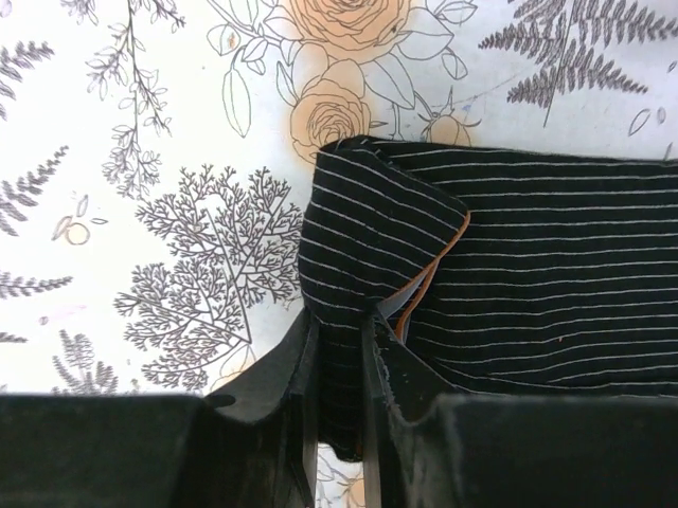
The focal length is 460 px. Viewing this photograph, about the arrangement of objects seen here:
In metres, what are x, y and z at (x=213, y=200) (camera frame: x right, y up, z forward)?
(-0.041, 0.018, 0.152)

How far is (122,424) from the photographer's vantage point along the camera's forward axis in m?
0.032

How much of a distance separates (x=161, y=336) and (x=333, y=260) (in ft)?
0.230

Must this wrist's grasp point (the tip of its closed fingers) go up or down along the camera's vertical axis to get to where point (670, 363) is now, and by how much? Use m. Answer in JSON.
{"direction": "down", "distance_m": 0.024}

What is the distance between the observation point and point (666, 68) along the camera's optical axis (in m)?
0.154

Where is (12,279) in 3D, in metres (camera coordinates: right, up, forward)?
(-0.109, -0.009, 0.152)

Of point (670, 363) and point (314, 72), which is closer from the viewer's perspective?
point (314, 72)

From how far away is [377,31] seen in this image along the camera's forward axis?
144mm

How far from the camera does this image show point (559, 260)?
16.4 cm

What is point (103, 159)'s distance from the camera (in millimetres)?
146

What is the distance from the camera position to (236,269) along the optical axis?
0.158 metres

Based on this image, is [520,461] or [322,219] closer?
[520,461]

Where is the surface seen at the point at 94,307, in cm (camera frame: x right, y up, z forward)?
(-8.4, -1.8, 15.7)

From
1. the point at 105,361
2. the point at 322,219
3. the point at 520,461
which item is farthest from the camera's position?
the point at 105,361

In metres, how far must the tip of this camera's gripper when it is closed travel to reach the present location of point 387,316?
0.015

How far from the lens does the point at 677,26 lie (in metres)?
0.151

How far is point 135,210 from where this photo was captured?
5.92 inches

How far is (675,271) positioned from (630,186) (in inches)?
1.57

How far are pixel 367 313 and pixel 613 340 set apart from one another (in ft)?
0.349

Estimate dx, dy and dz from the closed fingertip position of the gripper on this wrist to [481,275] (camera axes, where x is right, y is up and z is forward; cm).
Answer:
(5.0, 1.2, 1.2)

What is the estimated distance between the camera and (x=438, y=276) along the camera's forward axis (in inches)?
6.24

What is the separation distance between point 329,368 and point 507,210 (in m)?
0.081

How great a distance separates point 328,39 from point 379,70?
1.8 centimetres

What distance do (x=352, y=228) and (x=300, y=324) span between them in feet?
0.112

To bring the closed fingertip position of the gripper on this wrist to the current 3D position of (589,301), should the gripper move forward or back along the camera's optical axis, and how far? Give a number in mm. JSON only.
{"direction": "forward", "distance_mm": 20}

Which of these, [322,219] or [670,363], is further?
[670,363]

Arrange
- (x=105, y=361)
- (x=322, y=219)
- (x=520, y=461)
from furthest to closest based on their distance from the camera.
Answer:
(x=105, y=361) → (x=322, y=219) → (x=520, y=461)
